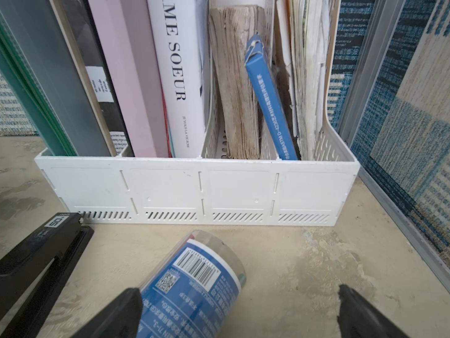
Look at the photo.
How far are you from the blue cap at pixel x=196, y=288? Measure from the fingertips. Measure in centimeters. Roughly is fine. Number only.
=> 6
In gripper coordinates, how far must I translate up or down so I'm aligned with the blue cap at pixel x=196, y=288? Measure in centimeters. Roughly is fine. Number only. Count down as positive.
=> 4
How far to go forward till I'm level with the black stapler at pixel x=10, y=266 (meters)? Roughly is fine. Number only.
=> 0.06
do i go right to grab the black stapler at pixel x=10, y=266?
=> No
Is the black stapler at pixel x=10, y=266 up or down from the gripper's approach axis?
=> down
